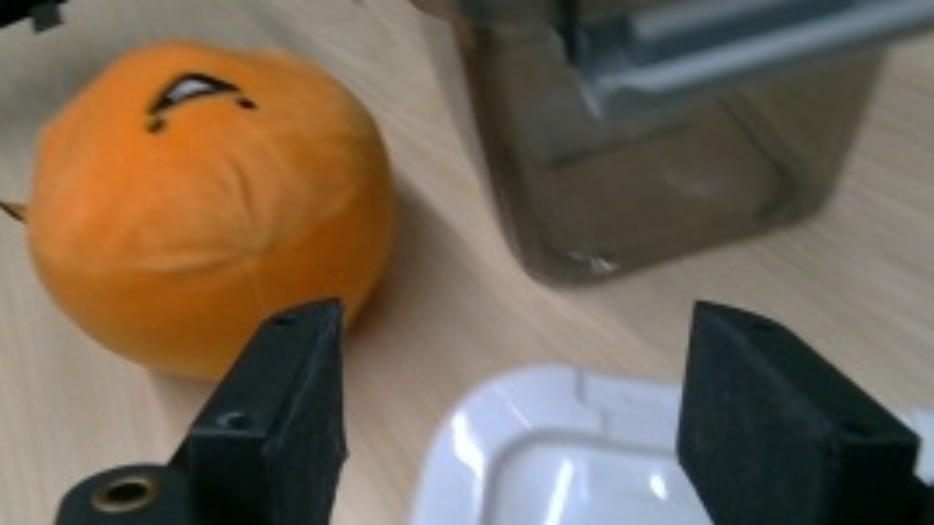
### Is the round orange plush toy more than 5 centimeters wide, edge to edge?
Yep.

